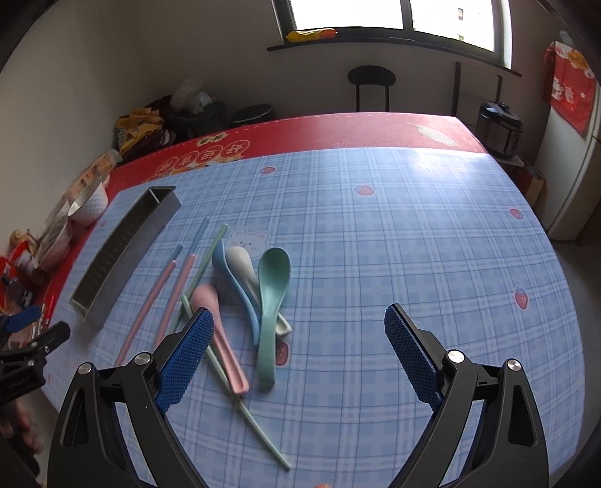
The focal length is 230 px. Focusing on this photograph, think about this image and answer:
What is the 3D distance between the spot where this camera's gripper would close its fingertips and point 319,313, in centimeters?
10.6

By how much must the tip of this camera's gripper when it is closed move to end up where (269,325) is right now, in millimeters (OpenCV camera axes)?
(-27, 35, 80)

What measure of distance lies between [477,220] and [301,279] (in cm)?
26.2

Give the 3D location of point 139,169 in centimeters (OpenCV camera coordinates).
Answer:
(-51.0, -25.9, 59.5)

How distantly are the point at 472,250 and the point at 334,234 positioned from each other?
184 millimetres

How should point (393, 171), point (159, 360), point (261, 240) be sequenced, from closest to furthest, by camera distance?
1. point (159, 360)
2. point (261, 240)
3. point (393, 171)

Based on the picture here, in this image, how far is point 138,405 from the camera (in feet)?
0.15

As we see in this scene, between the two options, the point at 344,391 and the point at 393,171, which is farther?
the point at 393,171

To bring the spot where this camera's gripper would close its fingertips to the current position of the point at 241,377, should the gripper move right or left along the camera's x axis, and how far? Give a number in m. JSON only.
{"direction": "left", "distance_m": 0.053}

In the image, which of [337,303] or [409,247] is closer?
[337,303]

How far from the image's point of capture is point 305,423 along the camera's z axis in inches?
6.40

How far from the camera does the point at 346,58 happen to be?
873 millimetres

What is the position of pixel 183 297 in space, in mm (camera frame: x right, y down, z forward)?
(-137, 59, 253)

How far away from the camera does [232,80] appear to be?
1010mm

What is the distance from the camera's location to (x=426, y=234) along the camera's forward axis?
26.0cm

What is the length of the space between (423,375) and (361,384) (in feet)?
0.44

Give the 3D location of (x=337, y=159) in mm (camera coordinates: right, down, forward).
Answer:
(73, -160, 390)

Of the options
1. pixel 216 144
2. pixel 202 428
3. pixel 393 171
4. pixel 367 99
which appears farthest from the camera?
pixel 367 99

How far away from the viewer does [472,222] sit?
0.836 feet

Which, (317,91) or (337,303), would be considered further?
(317,91)

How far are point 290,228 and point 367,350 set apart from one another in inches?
7.09

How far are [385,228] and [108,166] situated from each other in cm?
103.5

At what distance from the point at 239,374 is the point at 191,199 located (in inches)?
13.02

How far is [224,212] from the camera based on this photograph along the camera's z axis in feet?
1.16

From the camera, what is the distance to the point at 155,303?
27.0 centimetres

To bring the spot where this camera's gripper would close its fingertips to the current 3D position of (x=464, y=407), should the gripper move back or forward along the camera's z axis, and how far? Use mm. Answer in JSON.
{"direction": "back", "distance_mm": 87}

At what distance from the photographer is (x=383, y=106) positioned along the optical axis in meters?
1.02
